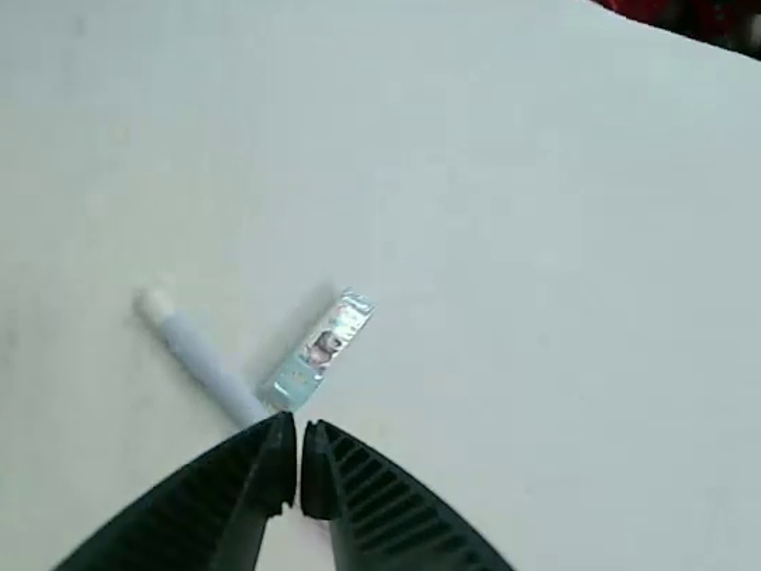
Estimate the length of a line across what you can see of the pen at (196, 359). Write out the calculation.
True span ≈ 1.5 cm
Edges: (184, 370), (212, 345)
Apparent span = √((212 − 184)² + (370 − 345)²) = 38 px
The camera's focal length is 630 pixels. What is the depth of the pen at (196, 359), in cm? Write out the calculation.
Depth = focal length × true span / apparent span = 630 × 1.5 / 38 = 24.9 cm
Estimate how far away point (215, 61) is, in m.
0.310
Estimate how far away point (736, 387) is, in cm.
37.2
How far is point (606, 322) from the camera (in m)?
0.349
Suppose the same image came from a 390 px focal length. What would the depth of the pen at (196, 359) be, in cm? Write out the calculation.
Depth = focal length × true span / apparent span = 390 × 1.5 / 38 = 15.4 cm
